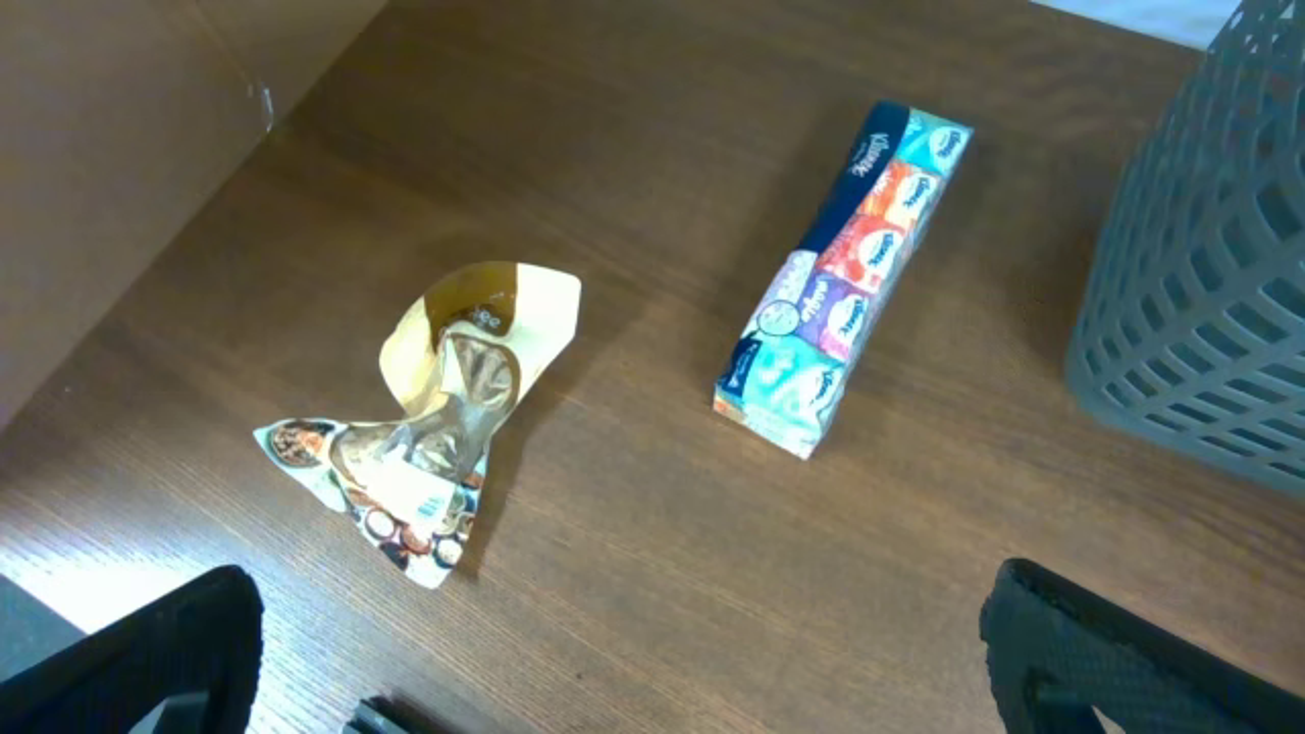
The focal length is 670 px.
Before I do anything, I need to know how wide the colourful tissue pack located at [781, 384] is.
6.6 centimetres.
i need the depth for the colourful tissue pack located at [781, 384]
39.9 centimetres.
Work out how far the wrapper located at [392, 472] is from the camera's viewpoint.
40.6 centimetres.
